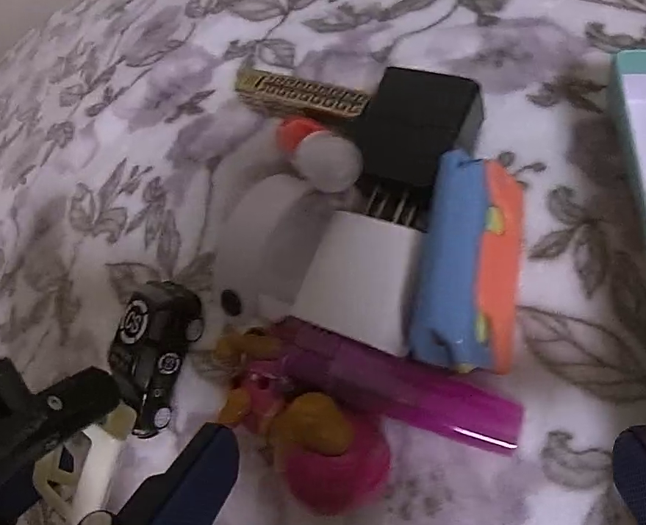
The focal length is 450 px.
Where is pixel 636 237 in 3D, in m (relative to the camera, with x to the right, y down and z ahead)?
(0.118, -0.011, 0.142)

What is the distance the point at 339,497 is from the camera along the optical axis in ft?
0.408

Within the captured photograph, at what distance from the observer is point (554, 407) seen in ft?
0.445

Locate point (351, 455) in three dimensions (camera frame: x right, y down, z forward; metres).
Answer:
(0.007, 0.059, 0.129)

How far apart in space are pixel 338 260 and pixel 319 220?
0.019 meters

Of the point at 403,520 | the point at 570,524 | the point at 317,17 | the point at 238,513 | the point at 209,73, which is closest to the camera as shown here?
the point at 570,524

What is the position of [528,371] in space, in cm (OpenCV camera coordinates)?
(7.2, 3.9, 14.4)

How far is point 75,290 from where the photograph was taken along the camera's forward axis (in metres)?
0.256

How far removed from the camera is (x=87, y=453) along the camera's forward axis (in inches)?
5.73

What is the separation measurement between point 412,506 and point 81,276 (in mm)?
230

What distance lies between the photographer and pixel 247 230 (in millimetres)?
154

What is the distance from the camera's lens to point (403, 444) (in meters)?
0.153

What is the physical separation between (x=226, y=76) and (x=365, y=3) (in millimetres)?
95

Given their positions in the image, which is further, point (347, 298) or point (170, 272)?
point (170, 272)

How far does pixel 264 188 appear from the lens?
6.39 inches

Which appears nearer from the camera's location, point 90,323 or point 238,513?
point 238,513

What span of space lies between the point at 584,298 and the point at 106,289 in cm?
24.4

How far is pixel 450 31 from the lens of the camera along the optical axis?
0.688 feet

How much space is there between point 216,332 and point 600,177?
17.9 centimetres

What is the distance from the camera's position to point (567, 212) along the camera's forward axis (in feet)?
0.514

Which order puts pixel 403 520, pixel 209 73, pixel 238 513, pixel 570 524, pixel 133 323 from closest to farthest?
pixel 570 524 < pixel 403 520 < pixel 238 513 < pixel 133 323 < pixel 209 73

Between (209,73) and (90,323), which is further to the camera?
(209,73)

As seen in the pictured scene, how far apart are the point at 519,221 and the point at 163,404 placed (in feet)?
0.560
